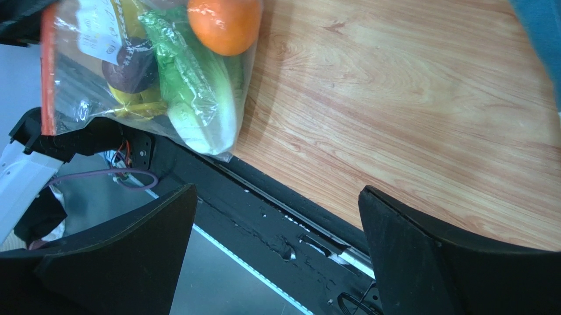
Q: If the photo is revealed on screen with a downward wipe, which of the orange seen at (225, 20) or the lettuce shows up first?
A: the orange
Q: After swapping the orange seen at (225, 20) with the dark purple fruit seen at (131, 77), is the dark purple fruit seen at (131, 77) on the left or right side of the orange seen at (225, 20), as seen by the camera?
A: right
